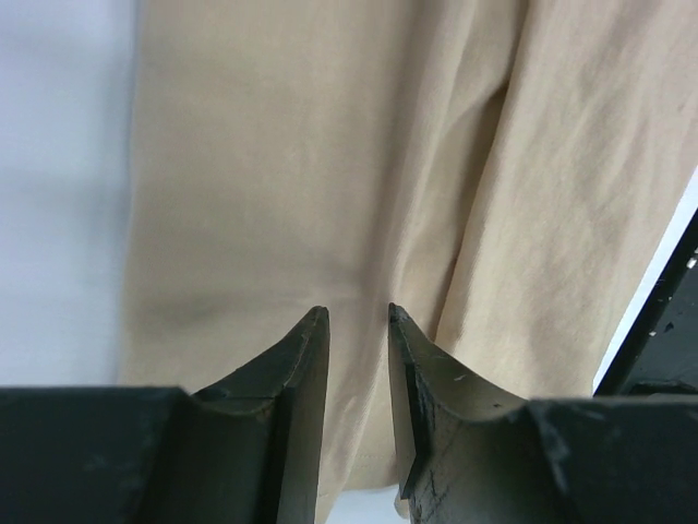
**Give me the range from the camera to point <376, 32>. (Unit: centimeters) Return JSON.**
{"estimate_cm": 14}

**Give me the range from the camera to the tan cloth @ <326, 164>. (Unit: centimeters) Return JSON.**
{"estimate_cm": 15}

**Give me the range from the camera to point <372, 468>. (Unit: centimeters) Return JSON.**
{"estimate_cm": 21}

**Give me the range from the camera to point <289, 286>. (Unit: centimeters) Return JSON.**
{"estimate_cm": 16}

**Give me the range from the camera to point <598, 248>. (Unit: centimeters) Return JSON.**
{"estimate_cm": 19}

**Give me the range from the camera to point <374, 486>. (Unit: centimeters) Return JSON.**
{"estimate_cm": 22}

